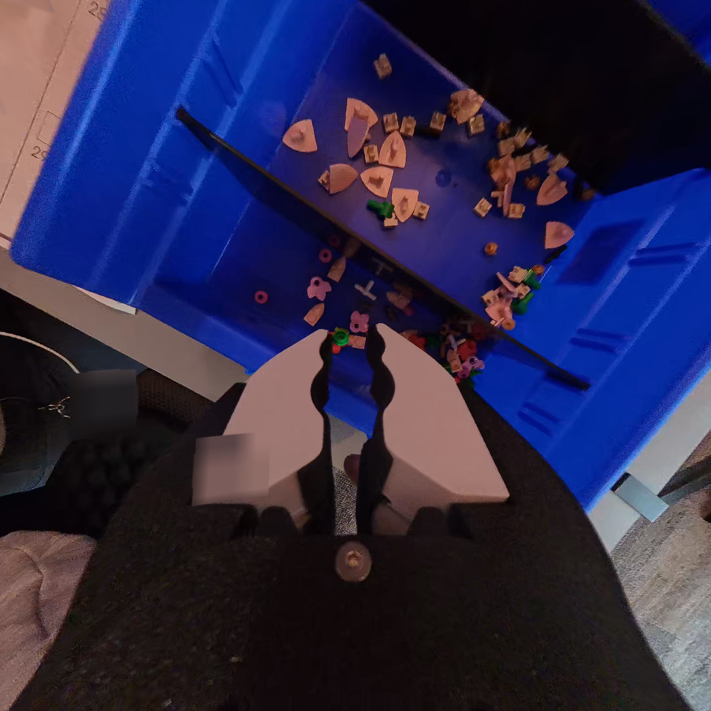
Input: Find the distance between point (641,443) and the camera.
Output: 0.111 m or so.
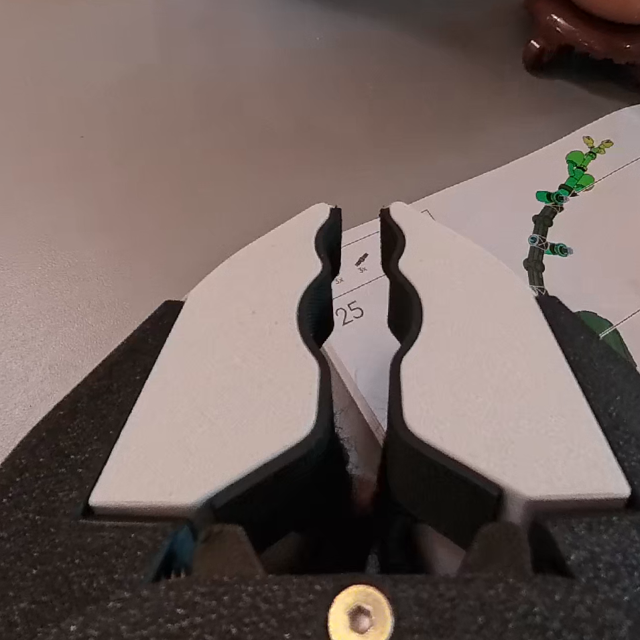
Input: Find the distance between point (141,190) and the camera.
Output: 0.204 m or so.
